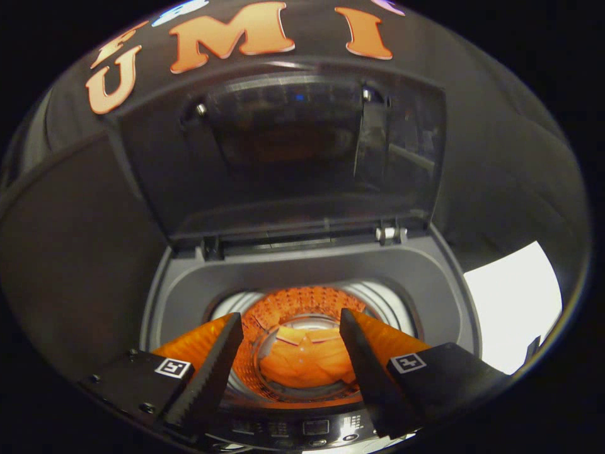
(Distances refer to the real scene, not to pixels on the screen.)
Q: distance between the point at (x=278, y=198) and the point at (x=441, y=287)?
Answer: 28 centimetres
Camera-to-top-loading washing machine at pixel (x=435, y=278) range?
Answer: 24 centimetres
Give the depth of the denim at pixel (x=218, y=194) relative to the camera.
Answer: Not in frame
